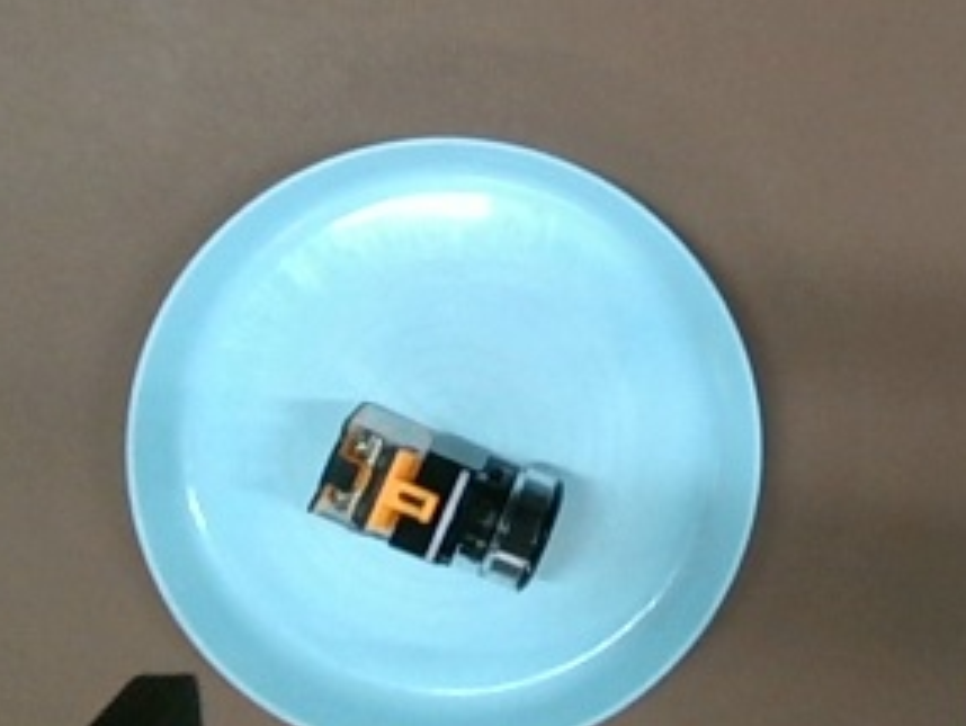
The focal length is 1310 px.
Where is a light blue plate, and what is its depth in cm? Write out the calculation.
Pixel: (481, 292)
Endpoints: (130, 449), (758, 449)
Size in pixels = 758 - 130 = 628 px
Actual size: about 18.5 cm
Distance = focal length * actual size / size in pixels = 1310 * 18.5 / 628 = 38.6 cm
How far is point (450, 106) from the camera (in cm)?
39.8
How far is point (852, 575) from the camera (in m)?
0.411
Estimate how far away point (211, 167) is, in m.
0.395
